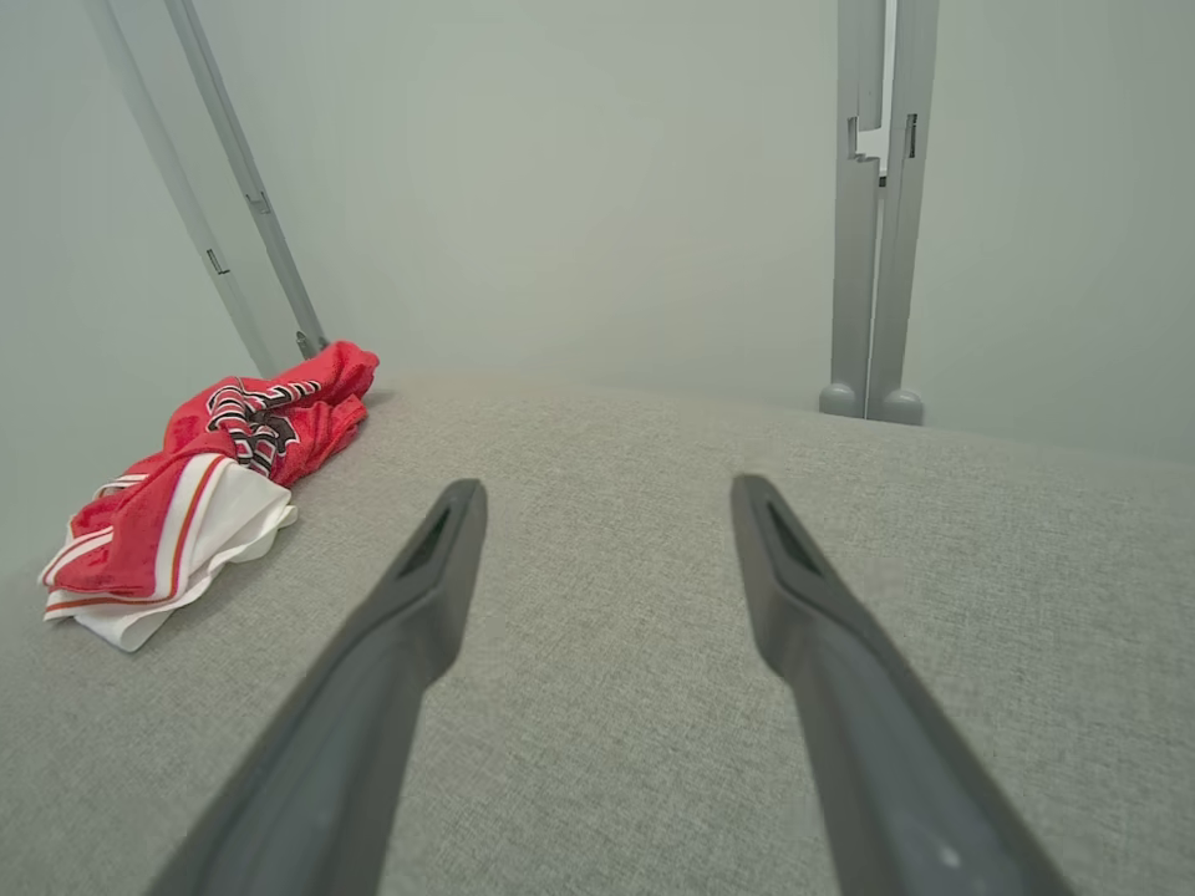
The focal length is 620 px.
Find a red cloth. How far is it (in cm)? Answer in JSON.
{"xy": [133, 568], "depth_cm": 31.0}
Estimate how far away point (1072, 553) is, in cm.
25.3
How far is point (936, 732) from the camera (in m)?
0.064
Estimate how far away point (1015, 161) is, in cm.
49.6
